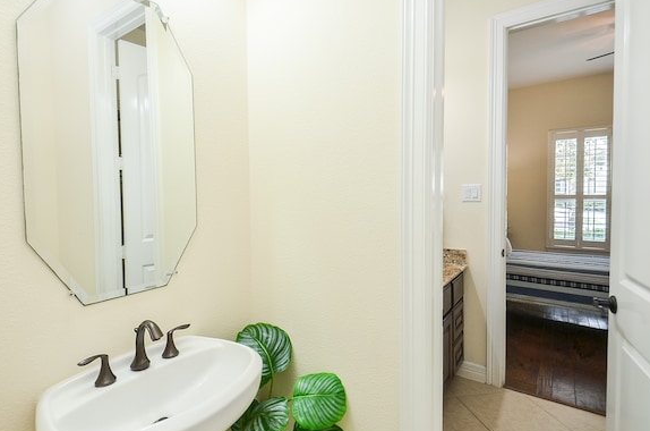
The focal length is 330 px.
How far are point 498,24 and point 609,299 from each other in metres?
1.92

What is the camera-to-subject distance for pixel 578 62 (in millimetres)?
4268

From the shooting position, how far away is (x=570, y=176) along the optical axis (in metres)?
4.98

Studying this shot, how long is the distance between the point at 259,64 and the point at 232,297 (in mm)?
1011

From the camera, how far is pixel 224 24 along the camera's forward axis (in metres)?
1.36

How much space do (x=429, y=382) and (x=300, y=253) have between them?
2.16 ft

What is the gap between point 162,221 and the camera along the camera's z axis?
3.84ft

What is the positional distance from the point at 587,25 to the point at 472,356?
332 cm

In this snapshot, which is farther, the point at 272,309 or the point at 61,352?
the point at 272,309

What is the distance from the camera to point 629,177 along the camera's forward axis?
1108 millimetres

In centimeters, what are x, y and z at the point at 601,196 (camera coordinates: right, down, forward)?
(395, -26, 474)

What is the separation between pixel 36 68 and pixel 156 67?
35cm

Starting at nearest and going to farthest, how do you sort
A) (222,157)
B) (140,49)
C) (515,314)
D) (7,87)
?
(7,87) < (140,49) < (222,157) < (515,314)

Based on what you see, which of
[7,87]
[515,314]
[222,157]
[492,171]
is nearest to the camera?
[7,87]

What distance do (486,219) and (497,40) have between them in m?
1.21

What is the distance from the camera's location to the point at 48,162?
0.90m

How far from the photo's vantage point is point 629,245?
110 centimetres

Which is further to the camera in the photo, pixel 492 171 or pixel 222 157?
pixel 492 171

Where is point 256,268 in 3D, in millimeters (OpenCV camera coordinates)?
(-312, 241, 1482)

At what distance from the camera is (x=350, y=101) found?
1215mm

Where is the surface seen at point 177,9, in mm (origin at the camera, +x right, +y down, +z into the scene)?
(-533, -739, 1200)

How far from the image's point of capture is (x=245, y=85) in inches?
57.4

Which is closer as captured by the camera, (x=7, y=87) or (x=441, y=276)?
(x=7, y=87)
